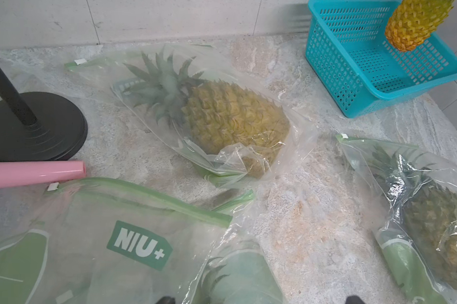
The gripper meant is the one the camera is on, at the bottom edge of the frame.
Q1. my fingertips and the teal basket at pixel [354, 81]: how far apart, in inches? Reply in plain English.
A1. From the end effector fingertips to the teal basket at pixel [354, 81] it is 17.6 in.

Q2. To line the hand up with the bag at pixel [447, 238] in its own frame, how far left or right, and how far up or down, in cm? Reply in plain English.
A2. The alignment correction needed for the bag at pixel [447, 238] in the tool frame is 25.5 cm to the right and 14.3 cm down.

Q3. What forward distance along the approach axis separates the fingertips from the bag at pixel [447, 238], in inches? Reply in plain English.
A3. The forward distance from the fingertips along the gripper's axis to the bag at pixel [447, 238] is 7.5 in.

